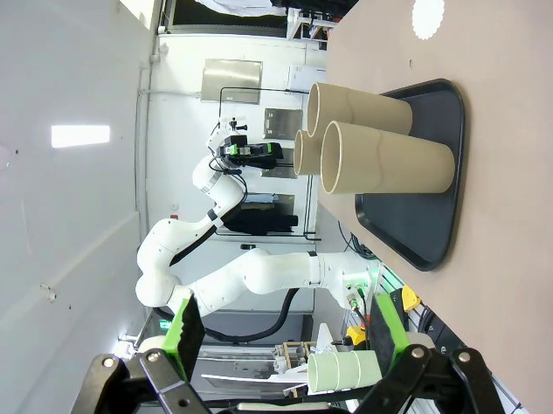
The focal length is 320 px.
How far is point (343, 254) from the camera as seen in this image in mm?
943

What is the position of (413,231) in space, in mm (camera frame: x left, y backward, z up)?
(-206, -445, -37)

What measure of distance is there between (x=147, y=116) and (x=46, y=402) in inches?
151.09

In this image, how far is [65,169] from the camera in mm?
2293

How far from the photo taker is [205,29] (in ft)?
13.866

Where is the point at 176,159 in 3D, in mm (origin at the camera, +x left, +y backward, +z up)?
(1427, -4324, 679)

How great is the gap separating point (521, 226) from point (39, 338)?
268.9cm

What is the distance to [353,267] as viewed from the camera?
91.0 centimetres

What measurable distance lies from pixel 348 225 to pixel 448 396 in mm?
675

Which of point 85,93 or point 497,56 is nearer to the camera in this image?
point 497,56

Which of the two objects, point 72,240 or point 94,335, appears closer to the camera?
point 72,240

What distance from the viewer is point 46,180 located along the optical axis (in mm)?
2011

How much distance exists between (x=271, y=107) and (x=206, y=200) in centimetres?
158.3

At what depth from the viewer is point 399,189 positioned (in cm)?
36.0

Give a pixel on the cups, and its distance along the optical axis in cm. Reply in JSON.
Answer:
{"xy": [386, 167], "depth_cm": 33.5}

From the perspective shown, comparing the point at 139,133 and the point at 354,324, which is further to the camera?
the point at 139,133

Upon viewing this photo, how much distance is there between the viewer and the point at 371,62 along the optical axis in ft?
2.018

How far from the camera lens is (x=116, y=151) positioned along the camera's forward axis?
3.400m
